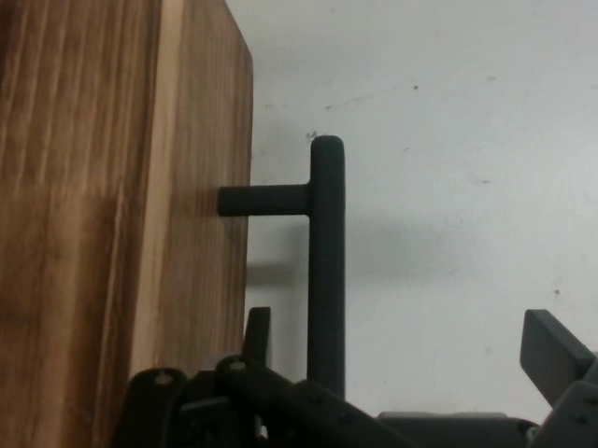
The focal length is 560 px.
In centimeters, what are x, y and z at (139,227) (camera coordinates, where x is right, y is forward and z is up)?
(-5.2, 18.5, -0.1)

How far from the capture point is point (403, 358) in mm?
279

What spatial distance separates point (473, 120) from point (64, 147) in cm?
20.7

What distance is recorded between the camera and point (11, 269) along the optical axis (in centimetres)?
17.9

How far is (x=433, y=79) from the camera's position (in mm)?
312

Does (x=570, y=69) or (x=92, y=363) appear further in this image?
(x=570, y=69)

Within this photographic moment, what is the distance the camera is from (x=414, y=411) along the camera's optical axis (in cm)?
27.2

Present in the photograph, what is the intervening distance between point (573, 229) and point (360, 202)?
0.105 metres

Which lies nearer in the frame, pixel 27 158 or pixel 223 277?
pixel 27 158

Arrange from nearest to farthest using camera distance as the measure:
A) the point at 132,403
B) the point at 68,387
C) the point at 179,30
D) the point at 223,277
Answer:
the point at 132,403
the point at 68,387
the point at 179,30
the point at 223,277

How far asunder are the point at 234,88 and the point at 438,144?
11.2 centimetres

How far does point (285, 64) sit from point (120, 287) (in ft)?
0.643

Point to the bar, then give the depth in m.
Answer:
[326,272], 0.223 m

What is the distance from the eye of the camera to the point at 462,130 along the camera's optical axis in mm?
302

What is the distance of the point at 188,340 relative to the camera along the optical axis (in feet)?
0.693

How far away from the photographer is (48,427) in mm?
165

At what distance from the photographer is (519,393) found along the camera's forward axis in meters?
0.266

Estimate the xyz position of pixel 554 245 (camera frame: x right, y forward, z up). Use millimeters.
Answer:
(125, 279, -11)
